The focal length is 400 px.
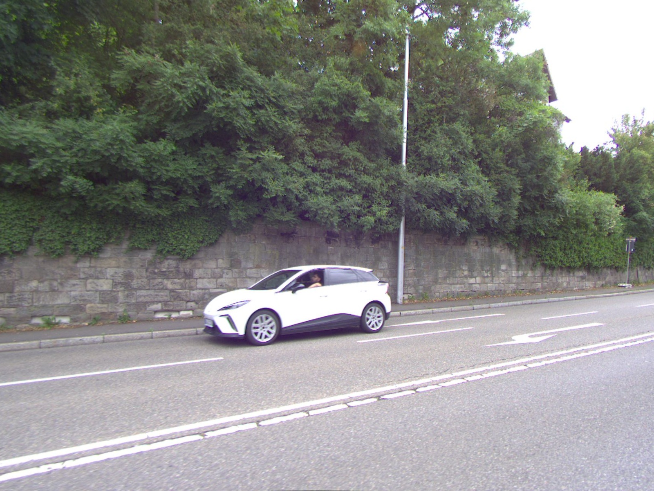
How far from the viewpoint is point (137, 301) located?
9905 mm

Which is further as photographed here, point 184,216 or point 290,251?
point 290,251

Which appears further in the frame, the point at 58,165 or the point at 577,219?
the point at 577,219

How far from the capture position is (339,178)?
39.6ft

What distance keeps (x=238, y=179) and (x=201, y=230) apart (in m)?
1.73

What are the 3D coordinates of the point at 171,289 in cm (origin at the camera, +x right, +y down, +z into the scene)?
(-405, 111, 1034)

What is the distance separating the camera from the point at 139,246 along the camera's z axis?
10.1m

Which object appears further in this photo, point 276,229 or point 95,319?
point 276,229

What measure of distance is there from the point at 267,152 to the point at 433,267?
27.4 feet

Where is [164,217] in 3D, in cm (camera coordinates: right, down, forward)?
(-418, -69, 1027)

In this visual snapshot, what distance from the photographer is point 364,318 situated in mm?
9197

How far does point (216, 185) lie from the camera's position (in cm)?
1017

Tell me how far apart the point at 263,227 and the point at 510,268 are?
12.3m

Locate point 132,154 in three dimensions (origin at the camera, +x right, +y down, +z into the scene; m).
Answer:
(-4.45, -1.98, 9.12)

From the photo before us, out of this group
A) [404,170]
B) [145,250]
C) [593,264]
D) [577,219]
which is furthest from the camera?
[593,264]

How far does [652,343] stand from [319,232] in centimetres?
853

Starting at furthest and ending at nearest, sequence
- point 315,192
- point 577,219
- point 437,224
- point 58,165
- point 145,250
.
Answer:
point 577,219, point 437,224, point 315,192, point 145,250, point 58,165

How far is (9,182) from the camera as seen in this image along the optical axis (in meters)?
8.78

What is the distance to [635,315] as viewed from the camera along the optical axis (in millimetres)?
10356

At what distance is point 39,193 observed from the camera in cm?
899

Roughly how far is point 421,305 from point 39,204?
1067 cm

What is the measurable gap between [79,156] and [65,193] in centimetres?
90

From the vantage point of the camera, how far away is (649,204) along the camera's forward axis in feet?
84.6
